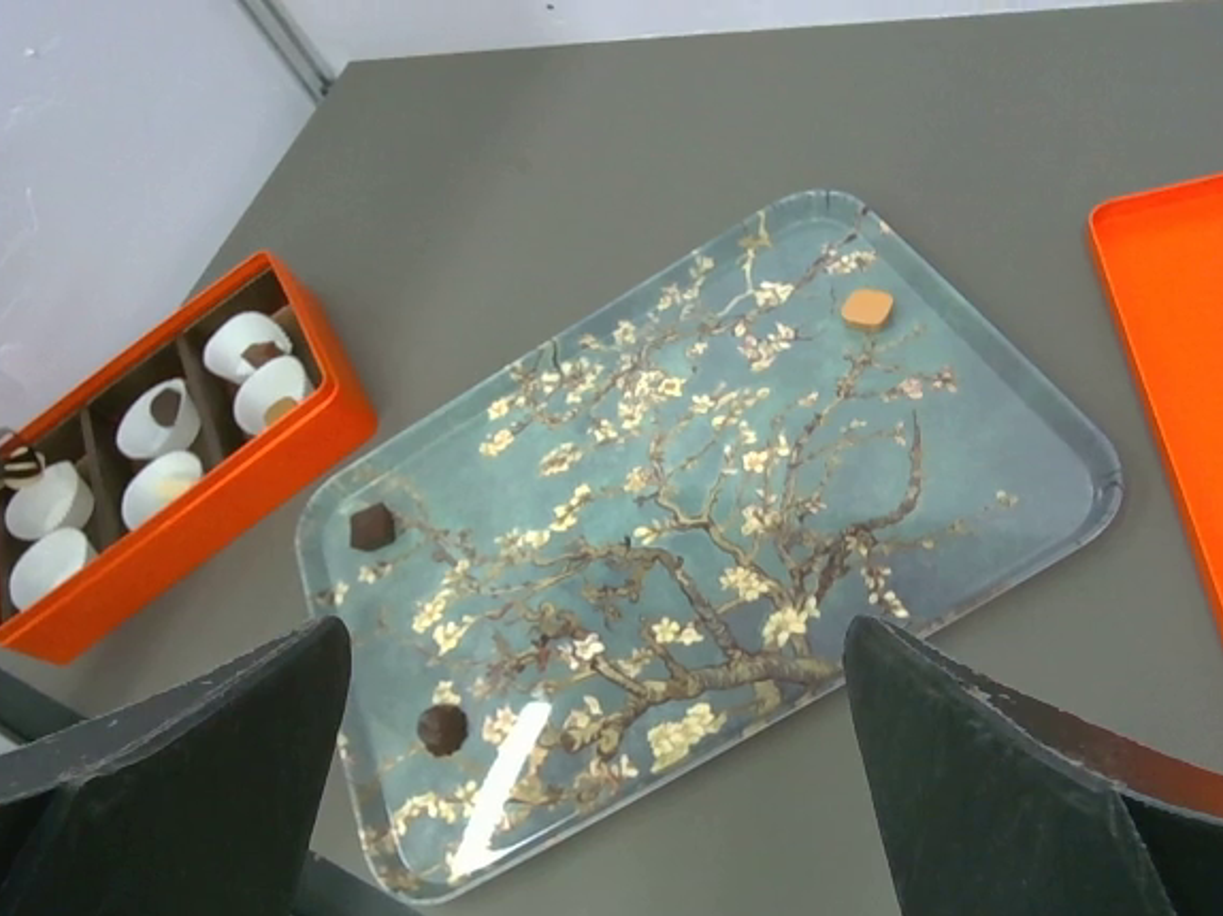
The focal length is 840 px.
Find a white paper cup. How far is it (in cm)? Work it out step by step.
Position in the image: (54, 501)
Opposite edges: (15, 536), (84, 481)
Apparent size = √((84 − 15)² + (536 − 481)²) = 88 px
Actual size ≈ 7.1 cm
Distance = focal length × actual size / apparent size = 840 × 7.1 / 88 = 67.8 cm
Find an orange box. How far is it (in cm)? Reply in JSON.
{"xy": [254, 473], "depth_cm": 59.7}
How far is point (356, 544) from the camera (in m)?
0.559
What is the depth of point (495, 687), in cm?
48.8
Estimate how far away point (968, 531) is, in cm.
43.2
